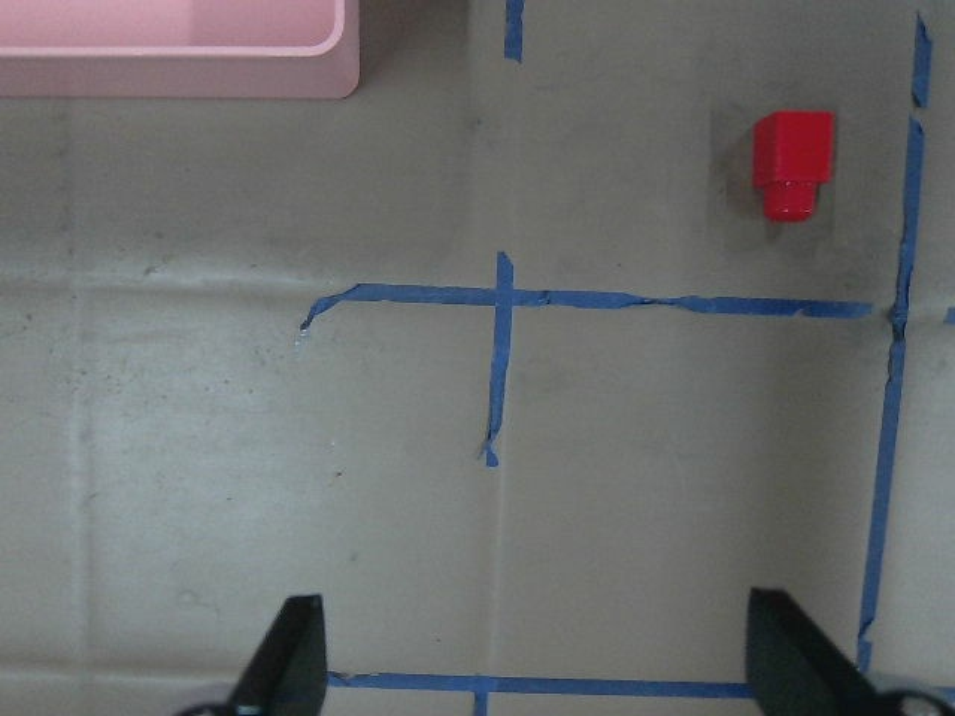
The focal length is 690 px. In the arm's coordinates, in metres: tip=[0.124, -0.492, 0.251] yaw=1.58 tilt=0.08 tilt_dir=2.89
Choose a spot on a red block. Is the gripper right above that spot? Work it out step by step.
Red block: pixel (794, 140)
Spot straight below the gripper: (493, 441)
Offset right in the image ≈ 0.164 m
Offset up in the image ≈ 0.166 m
Image right, in the arm's axes = (cos(yaw), sin(yaw)) = (cos(1.58), sin(1.58)) = (-0.009, 1.000)
Image up, in the arm's axes = (-sin(yaw), cos(yaw)) = (-1.000, -0.009)
Move = offset right × image right + offset up × image up = 0.164 × (-0.009, 1.000) + 0.166 × (-1.000, -0.009) = (-0.167, 0.163) m
Goal = tip + move = (0.124, -0.492) + (-0.167, 0.163) = (-0.043, -0.329) m
Distance to move = √((-0.167)² + 0.163²) = 0.233 m
Lined up (within 0.02 m)? 0.233 ≥ 0.02, so no
